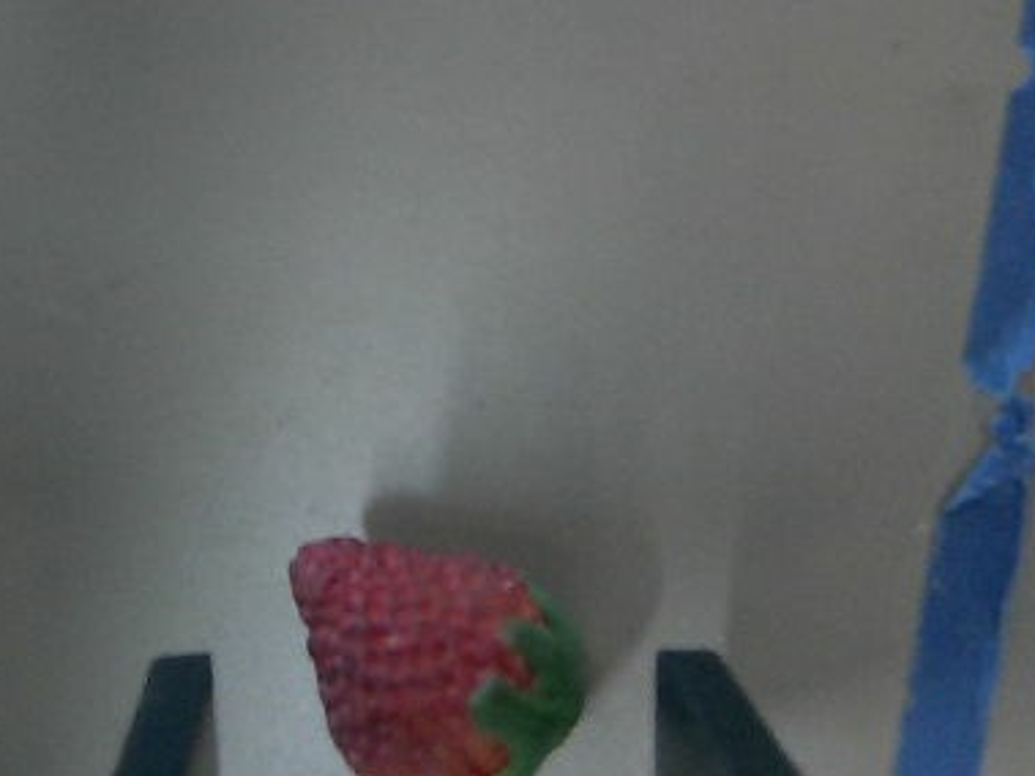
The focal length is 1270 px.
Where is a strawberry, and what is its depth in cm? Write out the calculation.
Location: (446, 659)
Edge pixels: (313, 659), (583, 698)
Apparent size = sqrt((583 - 313)^2 + (698 - 659)^2) = 273 px
True size ≈ 3.5 cm
Depth = focal length * true size / apparent size = 1270 * 3.5 / 273 = 16.3 cm
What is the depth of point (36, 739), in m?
0.191
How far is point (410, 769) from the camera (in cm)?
14.9
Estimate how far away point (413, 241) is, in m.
0.173
